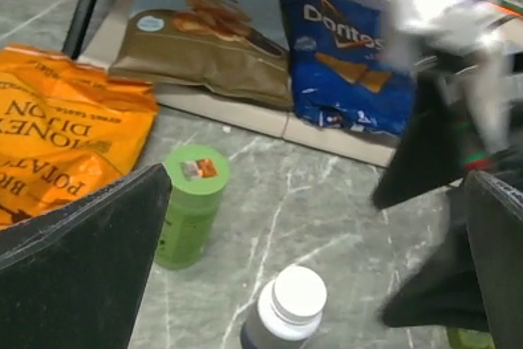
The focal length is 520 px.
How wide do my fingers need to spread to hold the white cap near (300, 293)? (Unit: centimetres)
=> About 3.9 cm across.
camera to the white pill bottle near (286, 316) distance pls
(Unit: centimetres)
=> Roughly 36.2 cm.
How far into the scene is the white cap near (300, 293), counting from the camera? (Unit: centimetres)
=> 37.0 cm or so.
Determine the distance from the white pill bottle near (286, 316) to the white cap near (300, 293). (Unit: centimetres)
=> Roughly 1.8 cm in a straight line.
